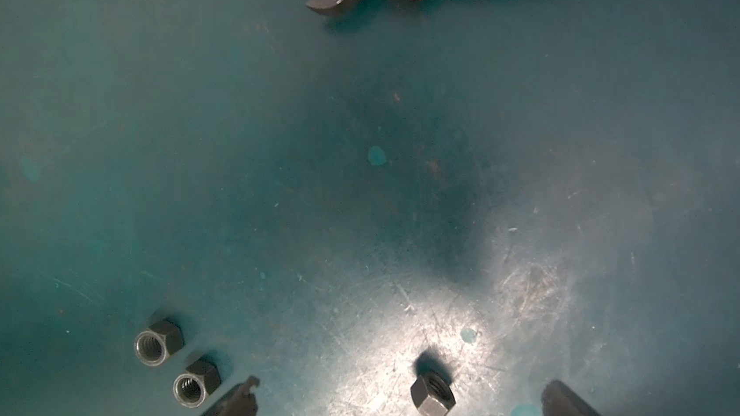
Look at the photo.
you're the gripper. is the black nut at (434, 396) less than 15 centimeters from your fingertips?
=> Yes.
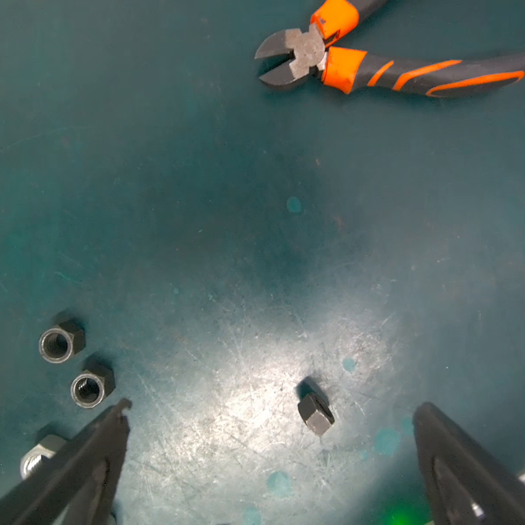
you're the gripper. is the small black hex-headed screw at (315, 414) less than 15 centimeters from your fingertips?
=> Yes.
